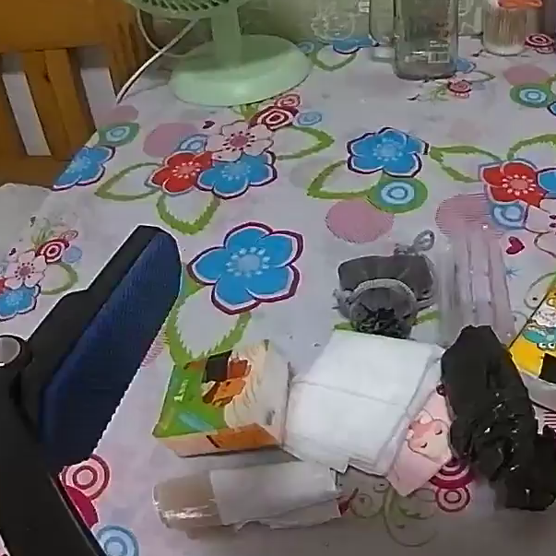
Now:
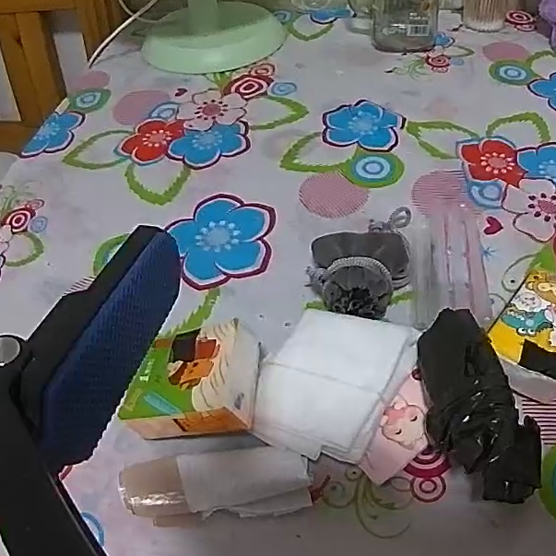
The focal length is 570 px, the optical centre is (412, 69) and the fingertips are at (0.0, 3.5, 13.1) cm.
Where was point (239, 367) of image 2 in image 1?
[270, 386]
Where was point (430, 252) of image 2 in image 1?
[453, 272]
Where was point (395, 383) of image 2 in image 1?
[420, 398]
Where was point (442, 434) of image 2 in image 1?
[465, 446]
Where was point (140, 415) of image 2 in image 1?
[175, 433]
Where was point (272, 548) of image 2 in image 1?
out of view
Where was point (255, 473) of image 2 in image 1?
[286, 486]
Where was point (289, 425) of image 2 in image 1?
[317, 440]
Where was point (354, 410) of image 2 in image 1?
[381, 424]
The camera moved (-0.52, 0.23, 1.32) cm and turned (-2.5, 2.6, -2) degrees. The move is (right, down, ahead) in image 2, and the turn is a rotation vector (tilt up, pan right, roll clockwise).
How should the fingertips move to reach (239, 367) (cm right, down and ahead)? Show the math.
In image 1: (270, 386)
Lens distortion: too large to triangulate
Depth ≈ 23.1 cm
Right of the camera ≈ -8.1 cm
Down from the camera ≈ 13.9 cm
Offset = (right, down, depth) - fingertips = (-8.1, 13.9, 23.1) - (0.0, 3.5, 13.1) = (-8.1, 10.4, 10.0) cm
Would closing now pinch that exact spot? no
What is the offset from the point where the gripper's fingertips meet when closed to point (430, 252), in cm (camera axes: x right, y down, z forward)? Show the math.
In image 1: (453, 272)
Lens distortion: too large to triangulate
Depth ≈ 35.0 cm
Right of the camera ≈ 1.1 cm
Down from the camera ≈ 11.6 cm
Offset = (right, down, depth) - fingertips = (1.1, 11.6, 35.0) - (0.0, 3.5, 13.1) = (1.1, 8.1, 21.9) cm
Would closing now pinch that exact spot? no
